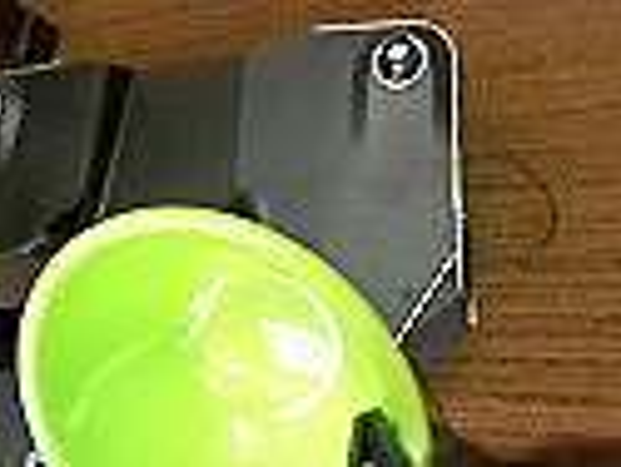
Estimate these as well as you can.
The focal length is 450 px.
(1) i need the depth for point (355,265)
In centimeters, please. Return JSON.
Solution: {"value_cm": 43.2}
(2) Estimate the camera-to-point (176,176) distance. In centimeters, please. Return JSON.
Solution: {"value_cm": 55.2}
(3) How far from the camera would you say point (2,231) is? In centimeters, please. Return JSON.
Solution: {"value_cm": 56.5}
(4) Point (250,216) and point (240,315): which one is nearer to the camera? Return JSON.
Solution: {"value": "point (240,315)"}
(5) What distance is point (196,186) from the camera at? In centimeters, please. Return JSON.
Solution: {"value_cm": 53.6}
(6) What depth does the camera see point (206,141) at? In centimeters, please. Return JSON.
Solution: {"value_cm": 55.4}
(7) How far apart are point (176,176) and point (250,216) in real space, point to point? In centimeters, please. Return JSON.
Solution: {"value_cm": 13.6}
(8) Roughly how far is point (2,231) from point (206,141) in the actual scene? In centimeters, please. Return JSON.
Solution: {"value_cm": 27.4}
